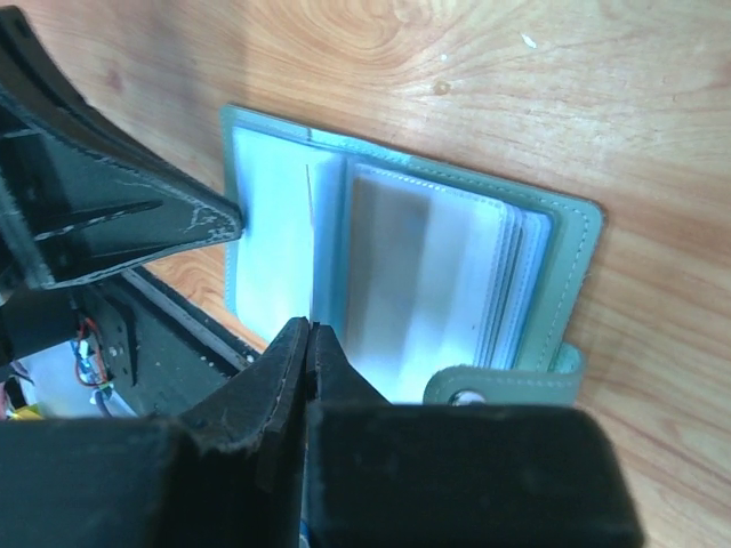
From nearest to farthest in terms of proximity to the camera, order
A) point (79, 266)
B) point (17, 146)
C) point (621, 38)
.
point (621, 38)
point (17, 146)
point (79, 266)

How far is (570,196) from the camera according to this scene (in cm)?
13.2

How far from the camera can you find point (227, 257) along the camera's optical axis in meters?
0.233

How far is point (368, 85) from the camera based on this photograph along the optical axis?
16.2cm

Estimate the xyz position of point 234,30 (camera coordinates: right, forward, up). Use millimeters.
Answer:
(-53, 194, 99)

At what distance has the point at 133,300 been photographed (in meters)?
0.343

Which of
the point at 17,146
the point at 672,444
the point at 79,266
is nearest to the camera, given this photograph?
the point at 672,444

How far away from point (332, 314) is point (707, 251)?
0.117 meters

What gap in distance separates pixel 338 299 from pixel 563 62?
0.347 ft

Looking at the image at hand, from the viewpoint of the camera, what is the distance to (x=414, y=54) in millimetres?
148

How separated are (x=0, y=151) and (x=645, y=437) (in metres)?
0.224

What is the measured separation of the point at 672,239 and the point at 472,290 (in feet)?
0.167

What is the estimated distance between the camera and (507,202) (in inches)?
5.46

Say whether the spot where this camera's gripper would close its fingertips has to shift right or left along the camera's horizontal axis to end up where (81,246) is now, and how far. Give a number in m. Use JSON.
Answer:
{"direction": "left", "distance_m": 0.101}

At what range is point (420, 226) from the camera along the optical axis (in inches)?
6.01

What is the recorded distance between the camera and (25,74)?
0.551 feet

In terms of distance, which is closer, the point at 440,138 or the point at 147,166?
the point at 440,138

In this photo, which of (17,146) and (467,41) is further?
(17,146)

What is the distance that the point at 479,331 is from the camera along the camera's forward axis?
5.91 inches

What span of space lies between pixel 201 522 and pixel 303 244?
15.3 centimetres

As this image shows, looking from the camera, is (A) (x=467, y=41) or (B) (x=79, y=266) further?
(B) (x=79, y=266)

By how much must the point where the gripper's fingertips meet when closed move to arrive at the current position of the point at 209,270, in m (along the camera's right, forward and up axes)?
(-0.069, 0.115, 0.019)

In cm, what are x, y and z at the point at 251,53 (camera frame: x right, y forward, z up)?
(-4.6, 19.2, 8.8)

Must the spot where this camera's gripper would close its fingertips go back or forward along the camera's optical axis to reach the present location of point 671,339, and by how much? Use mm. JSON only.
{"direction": "back", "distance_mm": 21}

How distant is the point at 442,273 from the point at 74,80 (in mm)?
286

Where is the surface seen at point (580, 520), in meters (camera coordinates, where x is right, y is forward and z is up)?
(0.013, 0.030, -0.015)

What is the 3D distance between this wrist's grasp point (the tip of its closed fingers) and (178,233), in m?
0.090
